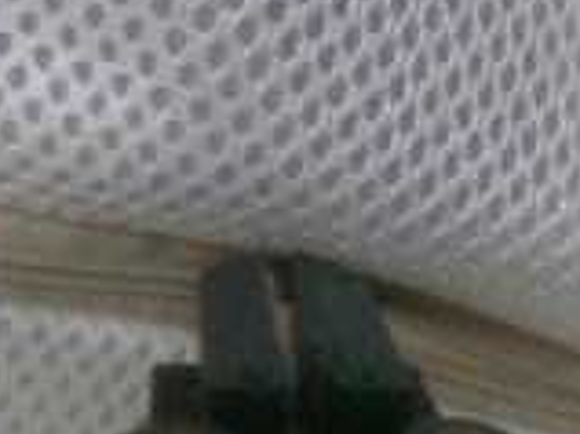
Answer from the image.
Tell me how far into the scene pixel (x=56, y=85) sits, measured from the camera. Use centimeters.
Approximately 9.6 centimeters.

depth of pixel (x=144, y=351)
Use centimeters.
About 10.2 centimeters.

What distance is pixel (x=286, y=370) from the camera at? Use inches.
It's roughly 3.1 inches from the lens.

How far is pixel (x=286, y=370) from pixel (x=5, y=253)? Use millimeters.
About 45 millimeters, straight-line.

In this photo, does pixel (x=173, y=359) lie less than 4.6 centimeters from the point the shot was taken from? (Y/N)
N

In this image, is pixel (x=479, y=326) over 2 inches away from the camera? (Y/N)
Y

